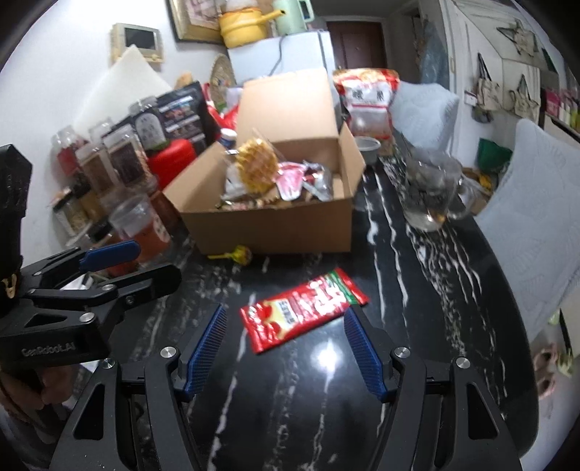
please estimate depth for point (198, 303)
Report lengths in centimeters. Estimated at 28.0 centimeters.
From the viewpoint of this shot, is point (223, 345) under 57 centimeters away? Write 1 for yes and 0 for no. 1
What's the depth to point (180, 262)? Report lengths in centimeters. I'd estimate 34.7 centimeters.
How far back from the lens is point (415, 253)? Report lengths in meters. 0.274 meters, roughly.
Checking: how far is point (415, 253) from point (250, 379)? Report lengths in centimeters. Around 26.2 centimeters.
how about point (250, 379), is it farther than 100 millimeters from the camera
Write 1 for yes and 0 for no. 1
